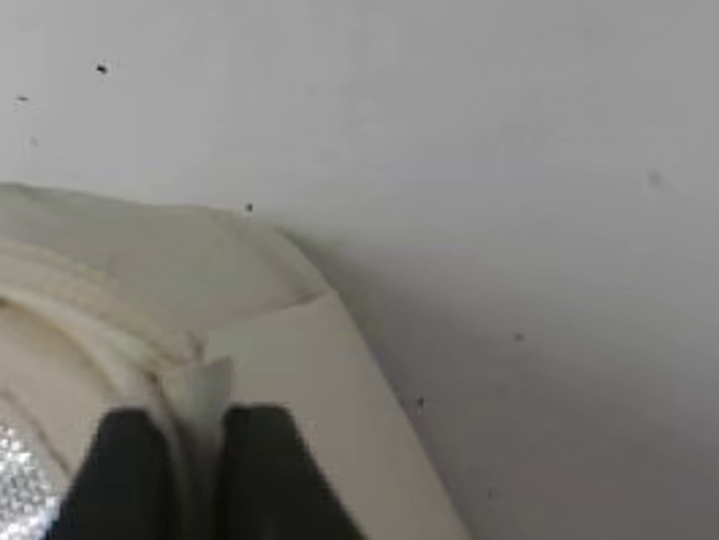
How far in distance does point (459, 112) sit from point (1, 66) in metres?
0.093

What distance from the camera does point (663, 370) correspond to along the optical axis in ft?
0.782

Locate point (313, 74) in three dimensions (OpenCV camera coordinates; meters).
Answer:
(-0.009, -0.037, 0.249)

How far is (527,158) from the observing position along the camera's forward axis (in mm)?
242

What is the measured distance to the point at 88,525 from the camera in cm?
9.4

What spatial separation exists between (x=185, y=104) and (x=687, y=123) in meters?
0.091

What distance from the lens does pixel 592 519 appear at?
0.791 feet

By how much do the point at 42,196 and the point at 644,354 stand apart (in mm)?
117

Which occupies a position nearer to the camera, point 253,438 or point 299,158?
point 253,438

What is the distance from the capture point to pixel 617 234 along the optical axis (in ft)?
0.785

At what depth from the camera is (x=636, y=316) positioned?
239mm

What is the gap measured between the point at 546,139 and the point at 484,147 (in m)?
0.011

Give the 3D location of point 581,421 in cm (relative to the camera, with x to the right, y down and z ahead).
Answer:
(3.9, 2.7, 24.1)

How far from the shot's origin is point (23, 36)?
261mm

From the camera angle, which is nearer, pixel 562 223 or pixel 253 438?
pixel 253 438

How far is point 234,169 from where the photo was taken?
0.828 feet

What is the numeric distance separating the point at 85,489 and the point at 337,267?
0.499 ft

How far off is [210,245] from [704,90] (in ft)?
0.296

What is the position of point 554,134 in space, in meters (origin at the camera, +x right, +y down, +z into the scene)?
(0.034, -0.024, 0.241)

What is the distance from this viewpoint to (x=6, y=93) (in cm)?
26.2
